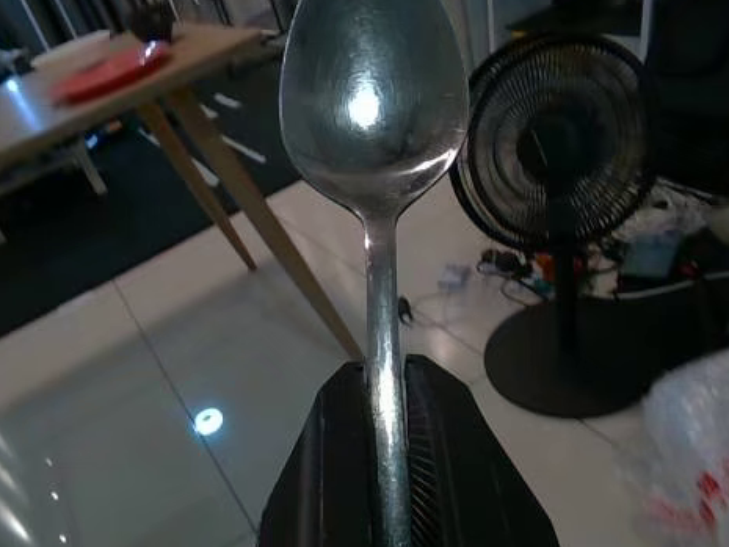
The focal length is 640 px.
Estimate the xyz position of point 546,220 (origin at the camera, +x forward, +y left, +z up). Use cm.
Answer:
(97.9, -26.7, 7.7)

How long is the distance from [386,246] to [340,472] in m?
0.05

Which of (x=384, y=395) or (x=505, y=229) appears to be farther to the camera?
(x=505, y=229)

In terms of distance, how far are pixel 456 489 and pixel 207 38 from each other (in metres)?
1.04

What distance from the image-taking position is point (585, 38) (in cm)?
89.7

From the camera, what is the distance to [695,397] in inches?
31.83

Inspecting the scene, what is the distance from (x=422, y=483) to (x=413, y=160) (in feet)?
0.21

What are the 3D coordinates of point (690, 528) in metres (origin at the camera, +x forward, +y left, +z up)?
(0.795, -0.393, -0.310)

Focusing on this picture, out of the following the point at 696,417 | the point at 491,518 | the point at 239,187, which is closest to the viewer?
the point at 491,518

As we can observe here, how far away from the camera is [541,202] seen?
3.207ft

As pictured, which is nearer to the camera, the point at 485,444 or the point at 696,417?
the point at 485,444

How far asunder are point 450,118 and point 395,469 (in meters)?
0.07

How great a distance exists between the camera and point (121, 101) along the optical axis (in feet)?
2.84

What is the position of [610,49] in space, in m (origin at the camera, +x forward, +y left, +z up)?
(0.890, -0.324, 0.296)

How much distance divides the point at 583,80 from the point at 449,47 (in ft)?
2.81

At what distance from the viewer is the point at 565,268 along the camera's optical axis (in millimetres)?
1060

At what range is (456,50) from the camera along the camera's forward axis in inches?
5.12

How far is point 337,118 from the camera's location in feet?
0.42

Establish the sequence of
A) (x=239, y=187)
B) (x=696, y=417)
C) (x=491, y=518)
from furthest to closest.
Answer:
(x=239, y=187)
(x=696, y=417)
(x=491, y=518)

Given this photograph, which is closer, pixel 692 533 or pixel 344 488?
pixel 344 488

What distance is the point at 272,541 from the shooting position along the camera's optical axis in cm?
6.9

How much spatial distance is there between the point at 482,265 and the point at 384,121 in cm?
137.7

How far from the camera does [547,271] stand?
136.3 centimetres
